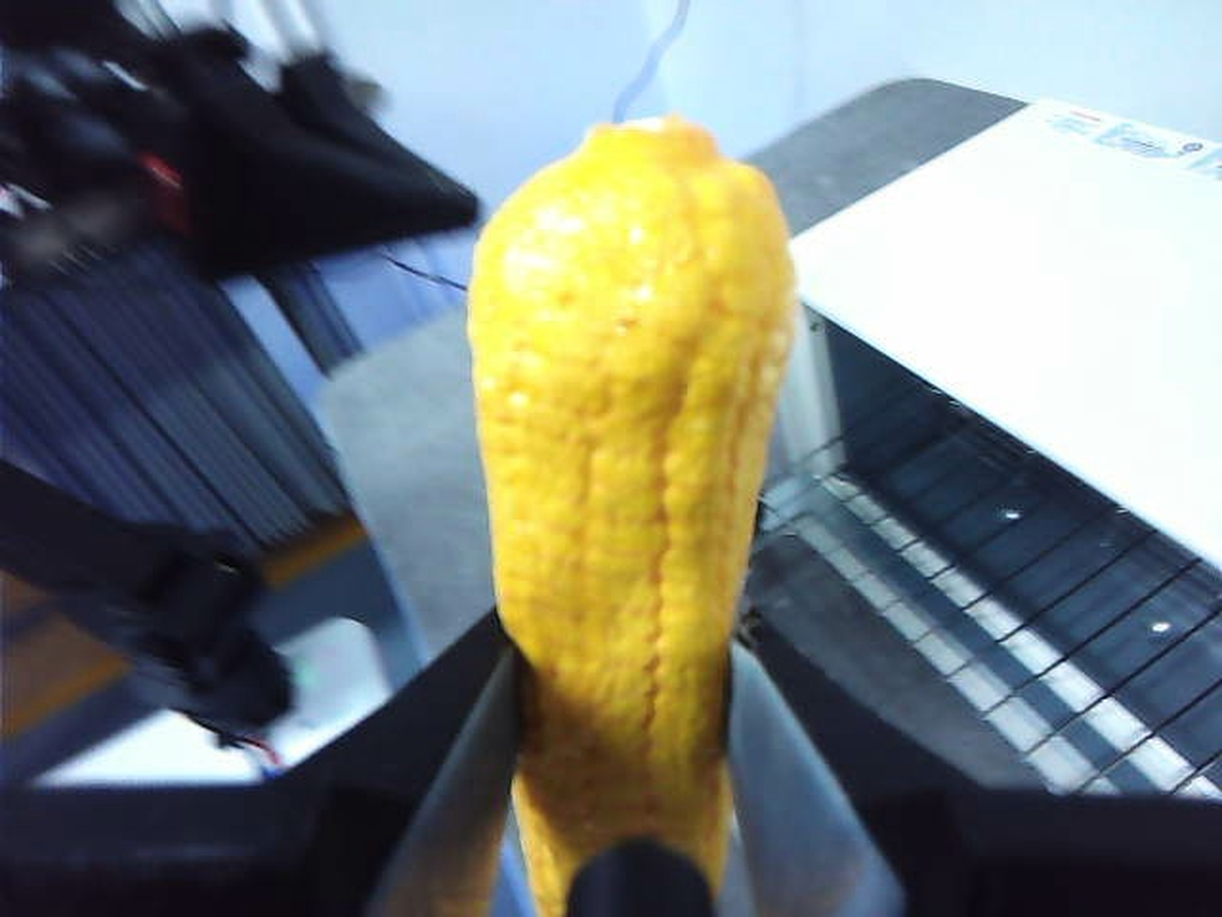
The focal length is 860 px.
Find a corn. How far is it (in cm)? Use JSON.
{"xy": [632, 495], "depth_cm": 9.5}
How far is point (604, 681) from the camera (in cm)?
10.4
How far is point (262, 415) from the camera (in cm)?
151.7
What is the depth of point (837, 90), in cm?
99.7
